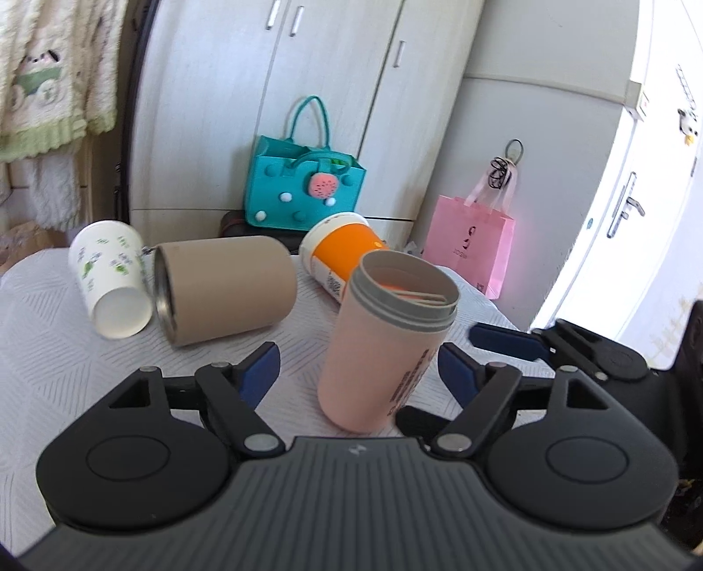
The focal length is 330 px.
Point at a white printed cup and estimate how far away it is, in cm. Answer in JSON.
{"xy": [112, 279], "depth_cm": 18.1}
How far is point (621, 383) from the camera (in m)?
0.133
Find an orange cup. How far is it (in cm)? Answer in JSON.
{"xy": [341, 257], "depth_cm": 30.0}
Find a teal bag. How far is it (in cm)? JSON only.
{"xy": [303, 185], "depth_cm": 77.6}
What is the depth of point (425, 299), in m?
0.169
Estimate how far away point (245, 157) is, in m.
0.852
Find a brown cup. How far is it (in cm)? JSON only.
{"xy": [224, 288], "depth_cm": 20.6}
